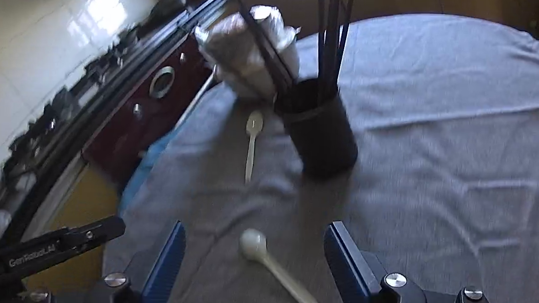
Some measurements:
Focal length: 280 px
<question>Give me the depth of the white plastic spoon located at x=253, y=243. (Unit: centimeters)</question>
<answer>approx. 31.2 cm</answer>
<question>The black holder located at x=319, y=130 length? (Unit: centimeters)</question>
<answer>approx. 12.0 cm</answer>
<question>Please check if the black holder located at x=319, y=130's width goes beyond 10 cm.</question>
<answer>no</answer>
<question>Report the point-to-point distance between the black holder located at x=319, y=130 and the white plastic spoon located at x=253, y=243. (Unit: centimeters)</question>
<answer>approx. 14.8 cm</answer>
